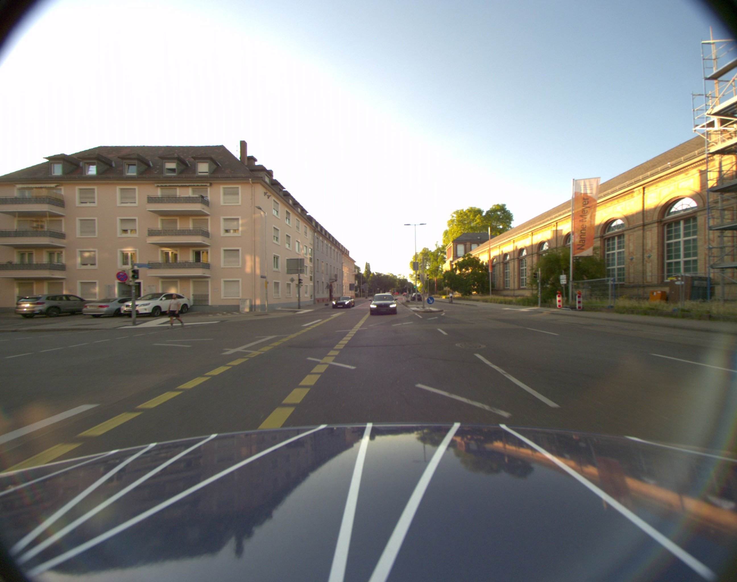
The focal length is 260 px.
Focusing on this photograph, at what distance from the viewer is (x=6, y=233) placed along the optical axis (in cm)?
2087

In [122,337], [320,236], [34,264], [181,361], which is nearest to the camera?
[181,361]

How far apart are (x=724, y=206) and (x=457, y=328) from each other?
17380 mm

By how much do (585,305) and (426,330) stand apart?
1514cm

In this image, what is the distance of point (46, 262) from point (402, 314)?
30471 millimetres

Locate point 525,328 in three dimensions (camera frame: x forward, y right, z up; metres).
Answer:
(11.90, 7.16, -1.60)

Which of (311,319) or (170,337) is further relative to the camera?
(311,319)

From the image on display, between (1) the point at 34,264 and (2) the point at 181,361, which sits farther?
(1) the point at 34,264

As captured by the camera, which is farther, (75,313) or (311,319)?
(75,313)

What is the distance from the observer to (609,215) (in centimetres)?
2301

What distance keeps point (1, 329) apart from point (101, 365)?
15.2 meters

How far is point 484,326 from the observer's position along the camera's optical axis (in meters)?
12.4

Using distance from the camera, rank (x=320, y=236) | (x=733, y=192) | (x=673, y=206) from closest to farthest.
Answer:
(x=733, y=192) < (x=673, y=206) < (x=320, y=236)

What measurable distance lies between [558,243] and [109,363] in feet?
122

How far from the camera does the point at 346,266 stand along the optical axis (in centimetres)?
6432

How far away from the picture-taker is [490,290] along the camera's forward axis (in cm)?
4389

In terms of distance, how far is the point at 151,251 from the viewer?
22.1 metres

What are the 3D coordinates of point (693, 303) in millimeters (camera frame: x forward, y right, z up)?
(14314, 17905, -554)

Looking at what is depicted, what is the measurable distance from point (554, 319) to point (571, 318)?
168cm

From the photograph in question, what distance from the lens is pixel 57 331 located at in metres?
13.3

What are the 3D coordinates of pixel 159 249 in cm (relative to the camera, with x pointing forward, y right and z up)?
(2205, -1795, 380)

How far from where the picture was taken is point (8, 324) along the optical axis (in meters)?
15.5

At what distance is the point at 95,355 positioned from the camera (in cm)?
748
